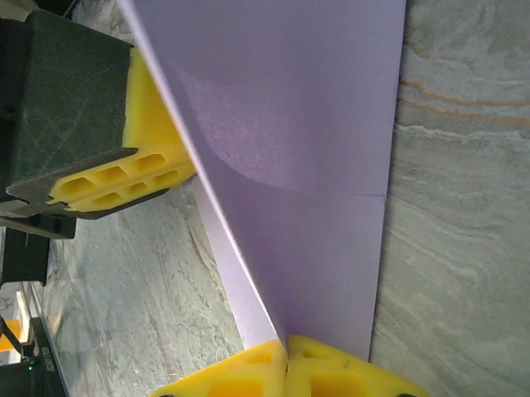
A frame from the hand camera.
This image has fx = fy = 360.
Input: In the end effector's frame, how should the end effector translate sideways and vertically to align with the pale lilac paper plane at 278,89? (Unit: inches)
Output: 0.1 inches left, 2.5 inches up.
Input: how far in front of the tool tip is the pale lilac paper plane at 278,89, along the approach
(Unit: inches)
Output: Approximately 1.3 inches.
